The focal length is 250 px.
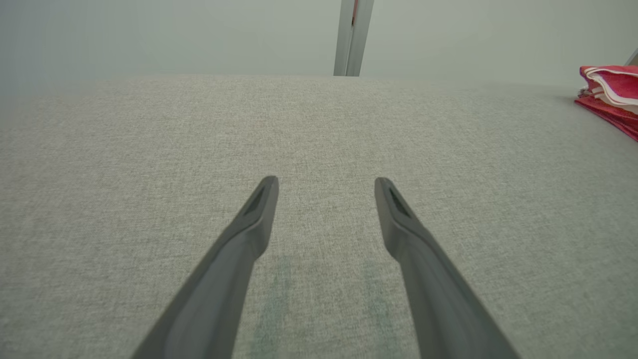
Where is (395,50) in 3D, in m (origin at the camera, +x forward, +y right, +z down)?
(0.636, 0.204, -0.320)

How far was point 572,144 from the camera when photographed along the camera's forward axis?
0.254 metres

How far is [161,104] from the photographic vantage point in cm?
25.1

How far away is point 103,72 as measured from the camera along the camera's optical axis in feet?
1.864

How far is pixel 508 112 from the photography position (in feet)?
0.969

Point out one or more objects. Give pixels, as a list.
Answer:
- garment (610,91)

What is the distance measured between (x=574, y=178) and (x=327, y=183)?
0.225 meters

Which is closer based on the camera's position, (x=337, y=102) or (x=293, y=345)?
(x=293, y=345)

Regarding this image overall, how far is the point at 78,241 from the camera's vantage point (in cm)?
13.5

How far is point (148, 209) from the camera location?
0.505 ft

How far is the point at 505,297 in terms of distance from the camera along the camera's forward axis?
5.20 inches

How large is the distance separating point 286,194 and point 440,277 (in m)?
0.121

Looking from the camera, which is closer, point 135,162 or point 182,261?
point 182,261

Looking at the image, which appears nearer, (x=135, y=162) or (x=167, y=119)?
(x=135, y=162)

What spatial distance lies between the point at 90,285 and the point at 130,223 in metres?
0.038

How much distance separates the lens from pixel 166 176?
0.175 m

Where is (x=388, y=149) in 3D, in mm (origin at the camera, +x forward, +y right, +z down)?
(214, 63, -19)

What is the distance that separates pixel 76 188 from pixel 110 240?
2.42 inches
